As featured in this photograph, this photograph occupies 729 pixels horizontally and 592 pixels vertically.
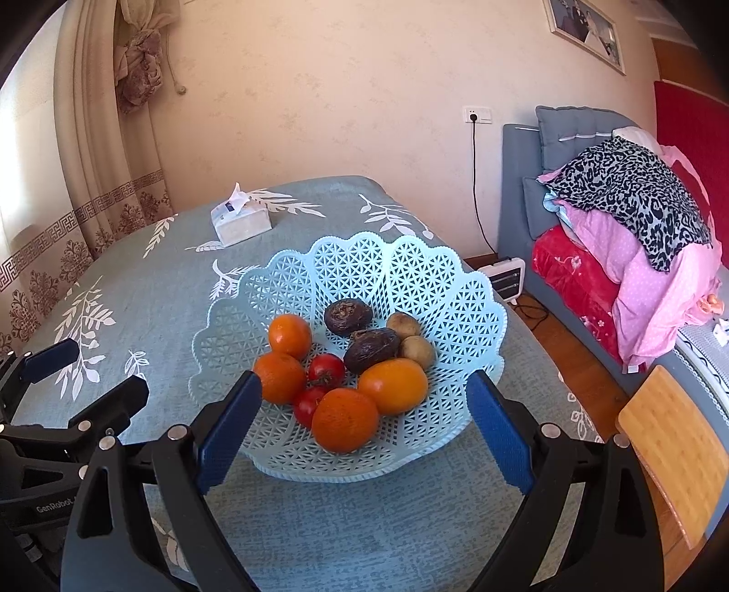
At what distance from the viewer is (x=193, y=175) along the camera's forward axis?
1005mm

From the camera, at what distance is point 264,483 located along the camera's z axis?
13.6 cm

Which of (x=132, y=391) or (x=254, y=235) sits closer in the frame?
(x=132, y=391)

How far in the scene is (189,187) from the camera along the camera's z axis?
1.029 metres

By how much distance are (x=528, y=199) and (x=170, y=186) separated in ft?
5.687

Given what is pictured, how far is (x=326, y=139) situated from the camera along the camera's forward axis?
107.3 centimetres

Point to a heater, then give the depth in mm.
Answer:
[506, 276], 1223 mm

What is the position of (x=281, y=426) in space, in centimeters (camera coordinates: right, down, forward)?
(-5.2, 8.4, 16.5)

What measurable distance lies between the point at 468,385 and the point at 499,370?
0.034 m

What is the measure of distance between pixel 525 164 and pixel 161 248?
5.193 feet

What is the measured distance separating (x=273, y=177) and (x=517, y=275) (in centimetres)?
124.5

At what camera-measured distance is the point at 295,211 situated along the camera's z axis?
506 mm

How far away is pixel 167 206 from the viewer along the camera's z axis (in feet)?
3.256

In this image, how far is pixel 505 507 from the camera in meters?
0.102

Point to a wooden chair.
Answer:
[675,446]

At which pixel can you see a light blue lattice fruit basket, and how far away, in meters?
[438, 273], 0.226 meters

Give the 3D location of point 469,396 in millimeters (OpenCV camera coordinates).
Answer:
(44, 40, 103)

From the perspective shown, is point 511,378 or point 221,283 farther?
point 221,283

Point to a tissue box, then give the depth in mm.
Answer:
[242,223], 421 mm

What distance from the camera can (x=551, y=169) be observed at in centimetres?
110.8

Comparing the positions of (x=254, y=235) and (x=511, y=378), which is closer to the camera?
(x=511, y=378)
